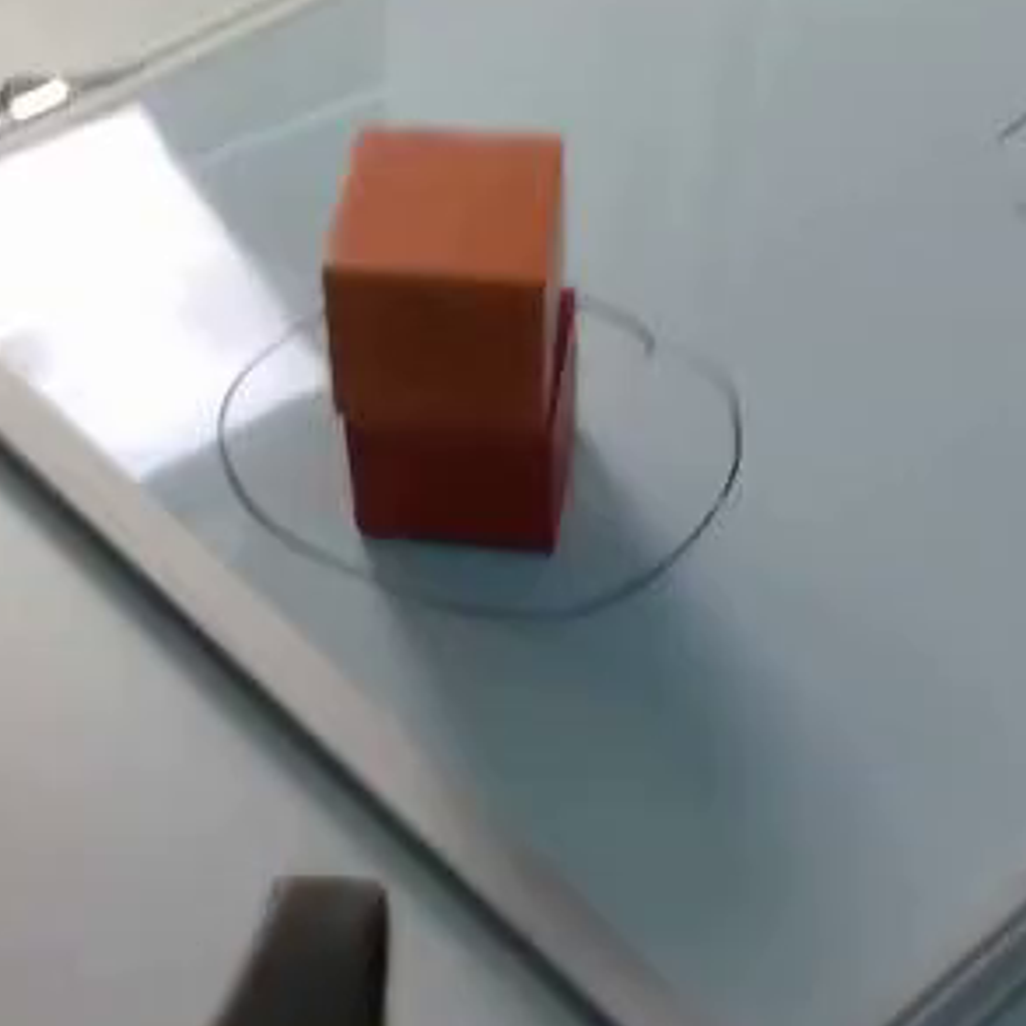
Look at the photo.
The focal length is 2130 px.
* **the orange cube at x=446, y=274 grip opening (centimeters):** 5
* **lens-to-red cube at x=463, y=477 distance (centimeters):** 50
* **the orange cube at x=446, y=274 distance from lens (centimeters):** 45
